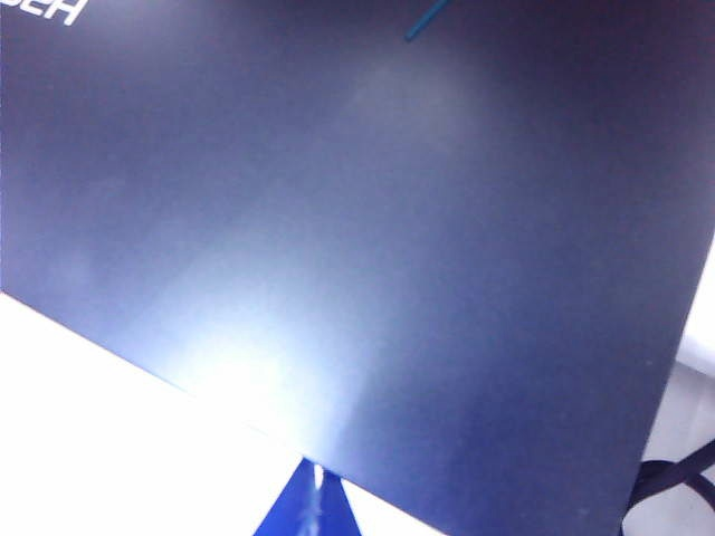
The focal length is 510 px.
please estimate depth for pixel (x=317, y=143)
110 mm
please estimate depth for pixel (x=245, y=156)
111 mm
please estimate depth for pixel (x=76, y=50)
130 mm
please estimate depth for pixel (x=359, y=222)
103 mm
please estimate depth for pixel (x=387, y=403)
92 mm
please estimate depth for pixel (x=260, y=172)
110 mm
